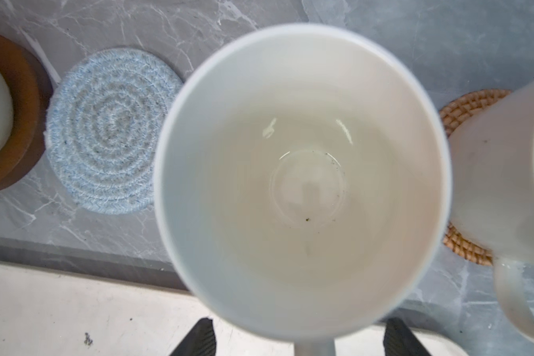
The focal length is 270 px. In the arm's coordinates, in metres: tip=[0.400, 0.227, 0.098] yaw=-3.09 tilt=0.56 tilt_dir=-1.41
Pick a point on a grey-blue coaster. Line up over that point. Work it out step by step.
Grey-blue coaster: at (113, 96)
Going straight down, the gripper lands at: (301, 332)
Gap right in the picture ~ -0.134 m
Gap up in the picture ~ 0.112 m
Picture right, in the arm's axes = (cos(yaw), sin(yaw)) = (cos(-3.09), sin(-3.09)) = (-0.999, -0.052)
Picture up, in the arm's axes = (-sin(yaw), cos(yaw)) = (0.052, -0.999)
Move = gap right * picture right + gap up * picture up = -0.134 * (-0.999, -0.052) + 0.112 * (0.052, -0.999) = (0.140, -0.105) m
Target = tip + move = (0.400, 0.227) + (0.140, -0.105) = (0.540, 0.122) m
Length of the move = sqrt(0.140**2 + (-0.105)**2) = 0.175 m
Lined up already (within 0.02 m)? 0.175 >= 0.02, so no
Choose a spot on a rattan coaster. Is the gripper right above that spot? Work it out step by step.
Rattan coaster: at (462, 108)
Going straight down, the gripper lands at: (301, 332)
Gap right in the picture ~ 0.102 m
Gap up in the picture ~ 0.100 m
Picture right, in the arm's axes = (cos(yaw), sin(yaw)) = (cos(-3.09), sin(-3.09)) = (-0.999, -0.052)
Picture up, in the arm's axes = (-sin(yaw), cos(yaw)) = (0.052, -0.999)
Move = gap right * picture right + gap up * picture up = 0.102 * (-0.999, -0.052) + 0.100 * (0.052, -0.999) = (-0.097, -0.105) m
Target = tip + move = (0.400, 0.227) + (-0.097, -0.105) = (0.303, 0.122) m
Length of the move = sqrt((-0.097)**2 + (-0.105)**2) = 0.143 m
Lined up (within 0.02 m)? 0.143 >= 0.02, so no
